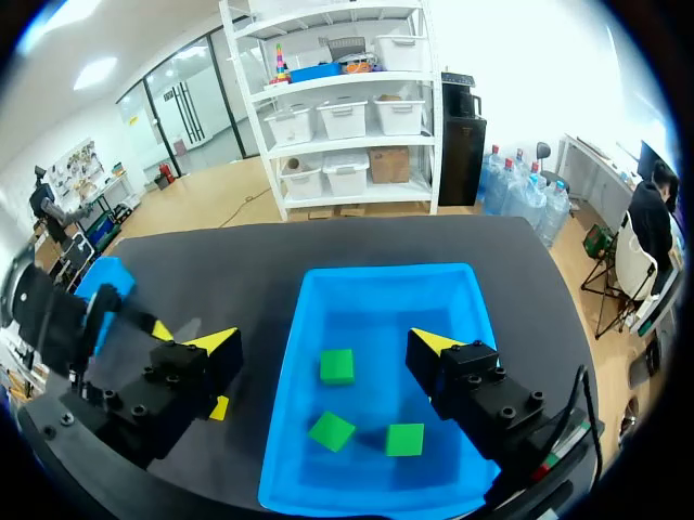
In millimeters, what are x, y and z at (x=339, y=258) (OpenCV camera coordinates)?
(10, 8, 338)

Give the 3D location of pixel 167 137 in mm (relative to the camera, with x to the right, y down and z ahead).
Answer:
(-2834, -1988, 2779)

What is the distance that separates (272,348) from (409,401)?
165mm

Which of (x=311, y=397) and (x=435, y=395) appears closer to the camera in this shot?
(x=435, y=395)

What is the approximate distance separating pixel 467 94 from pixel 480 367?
1647 millimetres

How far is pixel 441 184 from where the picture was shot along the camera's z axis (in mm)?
1415

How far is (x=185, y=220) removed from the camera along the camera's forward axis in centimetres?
207.0

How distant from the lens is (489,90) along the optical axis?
1.053m

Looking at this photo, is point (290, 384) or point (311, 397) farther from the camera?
point (311, 397)

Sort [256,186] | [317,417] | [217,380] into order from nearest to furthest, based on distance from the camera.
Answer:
[217,380] → [317,417] → [256,186]

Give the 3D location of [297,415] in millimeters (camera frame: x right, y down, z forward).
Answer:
(-30, 136, 155)

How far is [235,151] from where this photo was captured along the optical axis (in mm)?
3032

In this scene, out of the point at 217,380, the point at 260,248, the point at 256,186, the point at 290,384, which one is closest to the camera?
the point at 217,380

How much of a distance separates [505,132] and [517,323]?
1.811 m

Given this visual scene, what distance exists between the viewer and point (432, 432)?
14.9 cm

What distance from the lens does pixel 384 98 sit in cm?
110.0

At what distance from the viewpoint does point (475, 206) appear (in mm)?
1461

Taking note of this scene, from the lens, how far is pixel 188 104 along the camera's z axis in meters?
2.444

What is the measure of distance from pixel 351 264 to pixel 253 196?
2.028 meters

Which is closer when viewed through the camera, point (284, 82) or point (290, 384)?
point (290, 384)

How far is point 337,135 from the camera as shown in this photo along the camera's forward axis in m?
1.262

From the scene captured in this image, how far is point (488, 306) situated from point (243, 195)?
231.5 centimetres
